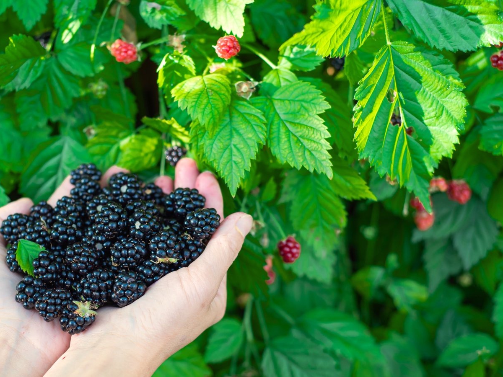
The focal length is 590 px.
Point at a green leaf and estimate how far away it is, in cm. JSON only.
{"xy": [417, 111], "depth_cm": 35.5}
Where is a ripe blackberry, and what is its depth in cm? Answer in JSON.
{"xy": [183, 202], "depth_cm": 40.3}
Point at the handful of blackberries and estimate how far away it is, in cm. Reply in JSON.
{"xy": [102, 244], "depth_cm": 39.4}
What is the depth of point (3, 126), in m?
0.46
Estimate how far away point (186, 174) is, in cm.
43.5
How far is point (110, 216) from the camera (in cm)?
38.9
